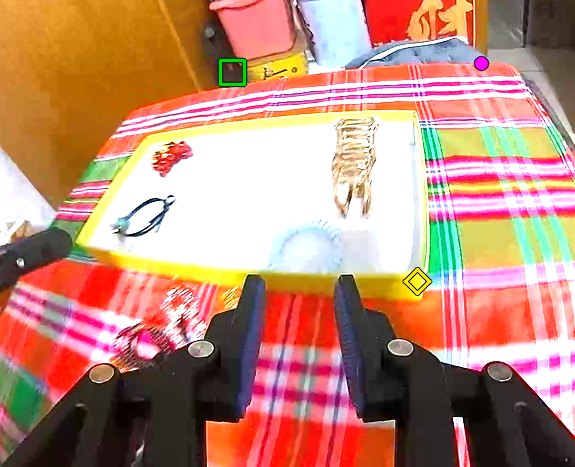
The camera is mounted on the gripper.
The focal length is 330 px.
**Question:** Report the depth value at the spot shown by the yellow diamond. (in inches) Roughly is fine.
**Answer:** Around 7 inches

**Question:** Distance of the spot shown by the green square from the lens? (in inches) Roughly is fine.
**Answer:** Around 35 inches

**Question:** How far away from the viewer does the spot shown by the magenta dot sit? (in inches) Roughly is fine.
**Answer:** Around 26 inches

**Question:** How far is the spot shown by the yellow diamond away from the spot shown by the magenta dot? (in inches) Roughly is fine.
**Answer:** Around 31 inches

